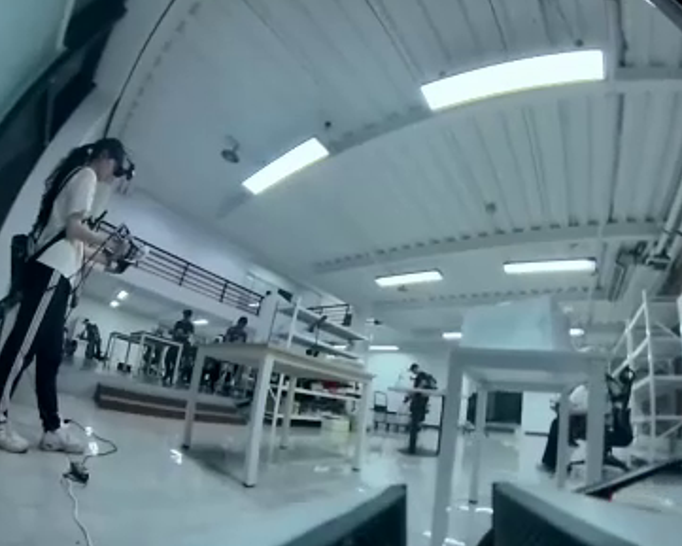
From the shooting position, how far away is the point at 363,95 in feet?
7.735

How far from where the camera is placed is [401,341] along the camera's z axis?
4823mm

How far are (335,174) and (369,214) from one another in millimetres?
716

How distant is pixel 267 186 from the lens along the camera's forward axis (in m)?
3.123

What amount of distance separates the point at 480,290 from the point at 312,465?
4027 millimetres

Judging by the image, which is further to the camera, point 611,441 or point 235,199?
point 235,199

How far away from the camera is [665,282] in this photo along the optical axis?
7.168 feet

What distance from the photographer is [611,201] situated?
85.55 inches

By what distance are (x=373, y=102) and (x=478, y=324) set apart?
212.7cm

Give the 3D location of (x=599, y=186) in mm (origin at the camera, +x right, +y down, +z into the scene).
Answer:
(2425, -1055, 2108)

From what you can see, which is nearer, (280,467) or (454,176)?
(280,467)

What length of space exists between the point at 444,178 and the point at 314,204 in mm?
1685

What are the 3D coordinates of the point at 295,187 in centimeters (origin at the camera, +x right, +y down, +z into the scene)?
(-56.0, -101.9, 363.9)

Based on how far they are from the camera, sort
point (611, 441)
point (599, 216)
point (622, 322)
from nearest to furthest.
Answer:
point (611, 441) → point (599, 216) → point (622, 322)

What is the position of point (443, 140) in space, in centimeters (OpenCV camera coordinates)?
(84.8, -125.2, 249.8)

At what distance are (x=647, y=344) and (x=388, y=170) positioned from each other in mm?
3284

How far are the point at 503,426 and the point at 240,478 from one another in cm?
442.0

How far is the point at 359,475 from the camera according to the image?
1.682 m

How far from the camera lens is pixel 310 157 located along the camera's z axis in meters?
2.639

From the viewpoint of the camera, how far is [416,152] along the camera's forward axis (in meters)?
2.712

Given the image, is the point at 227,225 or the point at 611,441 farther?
the point at 227,225

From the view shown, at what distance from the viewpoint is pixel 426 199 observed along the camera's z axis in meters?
3.237

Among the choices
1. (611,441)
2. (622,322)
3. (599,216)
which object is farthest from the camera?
(622,322)
